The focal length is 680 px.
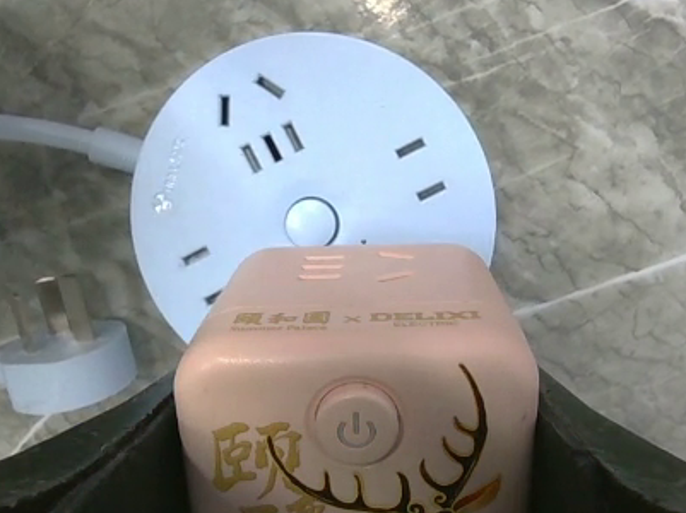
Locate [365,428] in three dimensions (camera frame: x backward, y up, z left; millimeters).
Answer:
(-100, -26, -3)

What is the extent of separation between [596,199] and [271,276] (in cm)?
12.1

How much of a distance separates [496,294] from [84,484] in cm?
7.2

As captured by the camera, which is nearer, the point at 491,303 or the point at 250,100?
the point at 491,303

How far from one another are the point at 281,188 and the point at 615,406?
0.427ft

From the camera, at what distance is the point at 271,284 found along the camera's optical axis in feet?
0.41

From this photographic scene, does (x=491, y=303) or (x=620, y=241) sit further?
(x=620, y=241)

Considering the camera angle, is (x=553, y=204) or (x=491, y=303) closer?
(x=491, y=303)

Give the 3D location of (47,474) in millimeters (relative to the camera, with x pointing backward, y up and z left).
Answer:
(-83, -27, 36)

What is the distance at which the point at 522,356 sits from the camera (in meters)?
0.10

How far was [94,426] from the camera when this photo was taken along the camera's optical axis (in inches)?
4.01

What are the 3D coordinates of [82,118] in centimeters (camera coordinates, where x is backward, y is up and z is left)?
(-21.5, 4.2, 8.0)

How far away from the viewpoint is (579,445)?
0.09 meters

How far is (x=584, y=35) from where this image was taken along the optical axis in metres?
0.20

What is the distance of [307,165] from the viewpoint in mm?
182

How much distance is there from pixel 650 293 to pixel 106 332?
17.3 cm

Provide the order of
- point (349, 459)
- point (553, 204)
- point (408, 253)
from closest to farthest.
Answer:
point (349, 459) < point (408, 253) < point (553, 204)

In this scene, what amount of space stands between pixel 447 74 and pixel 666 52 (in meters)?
0.07

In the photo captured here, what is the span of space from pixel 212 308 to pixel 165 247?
0.255ft

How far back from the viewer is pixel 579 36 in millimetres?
197

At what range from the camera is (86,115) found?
0.704 feet

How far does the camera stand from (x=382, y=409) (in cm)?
9.9

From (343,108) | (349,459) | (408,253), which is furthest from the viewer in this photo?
(343,108)
